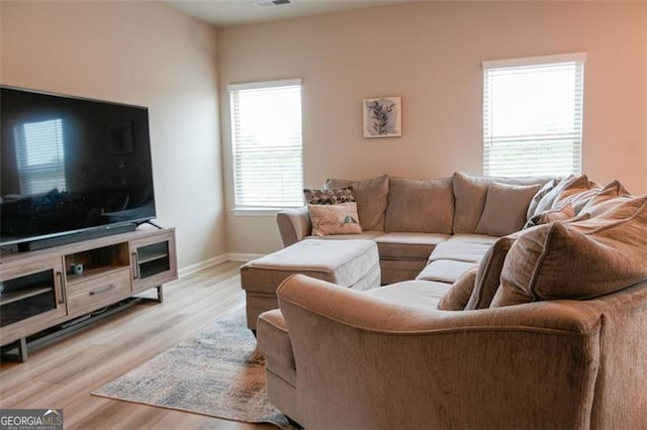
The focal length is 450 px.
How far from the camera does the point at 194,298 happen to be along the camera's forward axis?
3.88 m

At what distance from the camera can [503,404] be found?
3.31ft

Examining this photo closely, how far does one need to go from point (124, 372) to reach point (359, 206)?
2.58 metres

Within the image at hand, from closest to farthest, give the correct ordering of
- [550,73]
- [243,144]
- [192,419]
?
[192,419], [550,73], [243,144]

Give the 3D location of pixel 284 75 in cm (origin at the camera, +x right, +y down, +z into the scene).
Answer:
(-43, -156, 504)

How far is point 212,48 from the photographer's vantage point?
16.9 feet

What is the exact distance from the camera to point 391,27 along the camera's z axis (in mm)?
4613

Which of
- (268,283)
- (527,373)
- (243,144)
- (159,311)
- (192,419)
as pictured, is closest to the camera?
(527,373)

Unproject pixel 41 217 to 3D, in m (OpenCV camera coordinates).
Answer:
(-1.76, 0.02, 2.83)

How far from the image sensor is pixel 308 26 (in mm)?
4887

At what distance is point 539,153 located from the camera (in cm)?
430

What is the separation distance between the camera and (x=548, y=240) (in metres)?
0.98

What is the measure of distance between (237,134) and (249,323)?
10.1ft

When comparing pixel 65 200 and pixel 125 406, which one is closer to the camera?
pixel 125 406

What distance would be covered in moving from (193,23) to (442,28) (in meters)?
2.58

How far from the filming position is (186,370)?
2.47m

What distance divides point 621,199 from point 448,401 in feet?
3.11

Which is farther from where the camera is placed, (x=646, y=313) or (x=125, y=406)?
(x=125, y=406)

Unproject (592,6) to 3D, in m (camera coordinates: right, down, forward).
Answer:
(2.37, -1.84, 3.99)

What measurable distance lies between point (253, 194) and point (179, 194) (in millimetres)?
986

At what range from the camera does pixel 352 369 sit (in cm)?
125

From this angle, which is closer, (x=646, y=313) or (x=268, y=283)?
(x=646, y=313)

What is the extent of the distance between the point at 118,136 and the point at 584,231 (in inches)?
130
